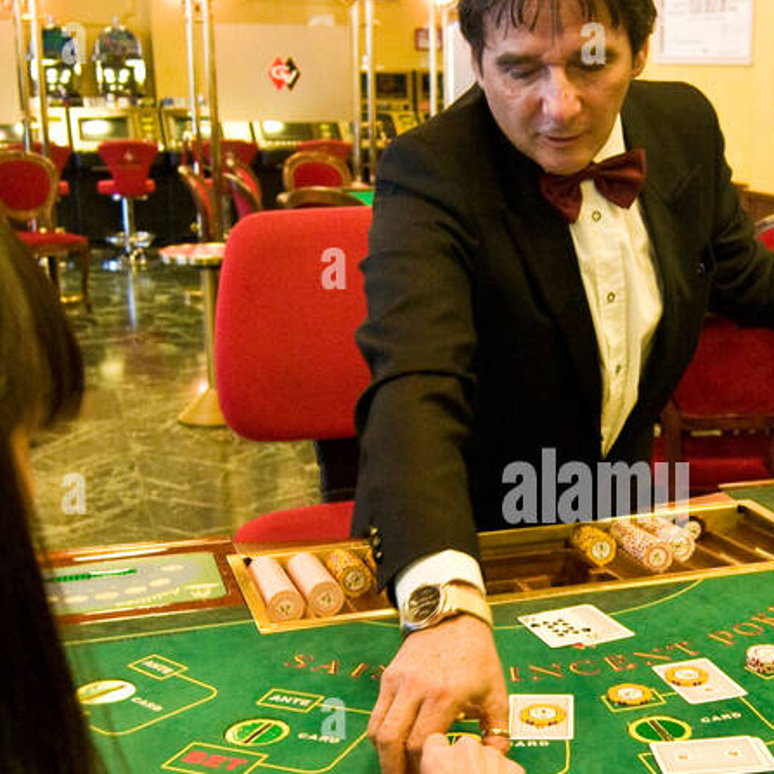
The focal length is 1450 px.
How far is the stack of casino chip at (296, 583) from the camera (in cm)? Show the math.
Edges: (254, 587), (341, 587)
True size ≈ 11.4 cm
Size in pixels = 341 - 254 = 87 px
Depth = focal length · true size / size in pixels = 1450 · 11.4 / 87 = 190.0 cm
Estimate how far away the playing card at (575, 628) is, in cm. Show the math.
Edges: (519, 618), (632, 633)
True size ≈ 14.5 cm
Size in pixels = √((632 - 519)² + (633 - 618)²) = 114 px
Depth = focal length · true size / size in pixels = 1450 · 14.5 / 114 = 184.4 cm
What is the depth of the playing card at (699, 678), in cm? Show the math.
Edges: (654, 669), (744, 694)
True size ≈ 10.8 cm
Size in pixels = √((744 - 654)² + (694 - 669)²) = 93 px
Depth = focal length · true size / size in pixels = 1450 · 10.8 / 93 = 168.4 cm
